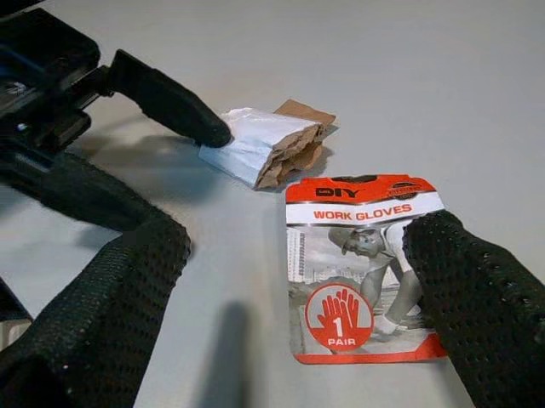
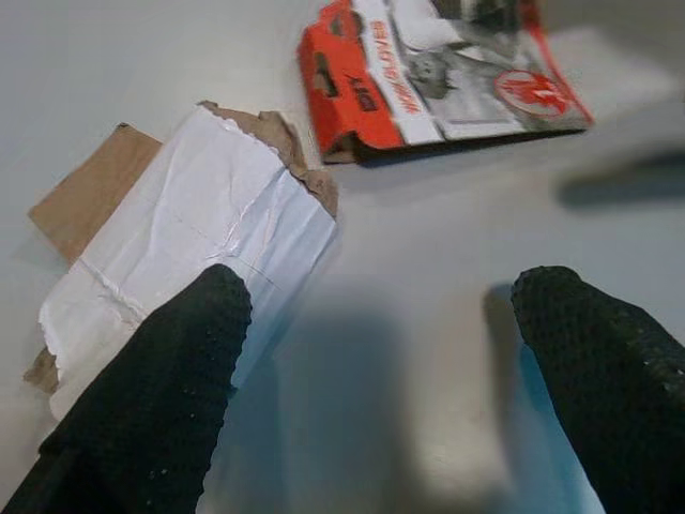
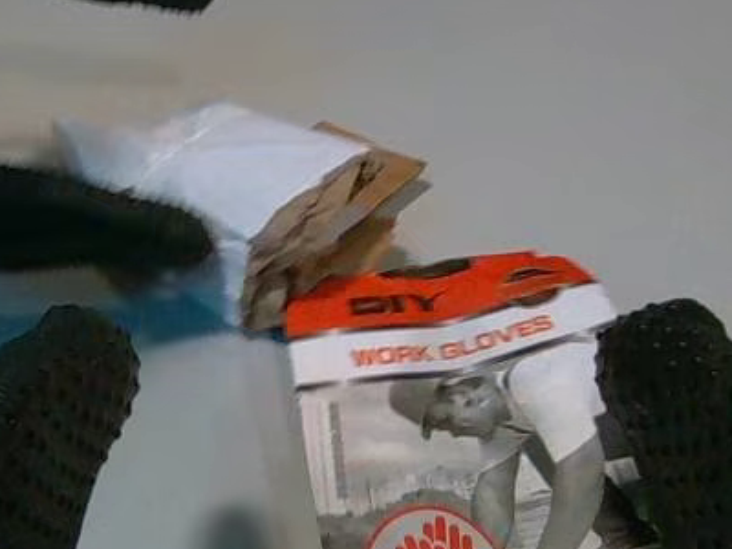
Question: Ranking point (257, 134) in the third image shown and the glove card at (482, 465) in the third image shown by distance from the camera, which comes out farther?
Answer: point (257, 134) in the third image shown

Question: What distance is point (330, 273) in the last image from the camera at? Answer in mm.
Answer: 179 mm

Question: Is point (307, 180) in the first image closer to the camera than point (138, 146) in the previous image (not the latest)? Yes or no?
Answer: no

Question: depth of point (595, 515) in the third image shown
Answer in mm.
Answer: 127 mm

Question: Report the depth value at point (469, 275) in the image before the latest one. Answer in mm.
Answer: 118 mm

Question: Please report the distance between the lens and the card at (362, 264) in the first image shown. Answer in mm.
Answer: 129 mm

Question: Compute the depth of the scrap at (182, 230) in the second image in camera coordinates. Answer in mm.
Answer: 104 mm

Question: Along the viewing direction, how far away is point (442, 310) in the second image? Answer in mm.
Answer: 114 mm

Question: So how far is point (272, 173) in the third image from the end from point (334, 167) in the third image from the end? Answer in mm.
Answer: 36 mm

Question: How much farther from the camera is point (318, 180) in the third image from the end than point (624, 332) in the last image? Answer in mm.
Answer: 59 mm

